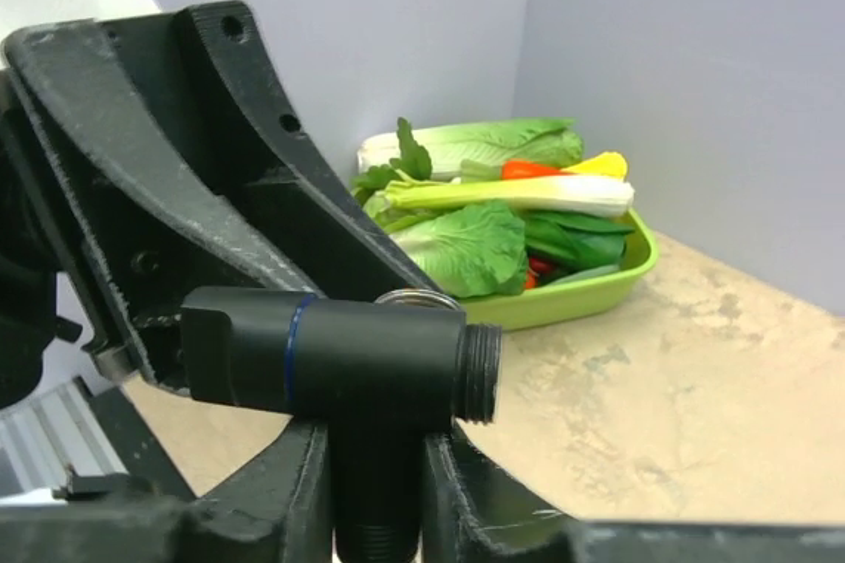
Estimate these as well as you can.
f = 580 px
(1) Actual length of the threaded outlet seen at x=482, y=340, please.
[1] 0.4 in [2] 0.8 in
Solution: [2] 0.8 in
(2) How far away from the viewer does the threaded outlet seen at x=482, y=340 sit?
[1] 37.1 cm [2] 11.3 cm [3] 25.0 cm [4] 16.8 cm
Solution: [2] 11.3 cm
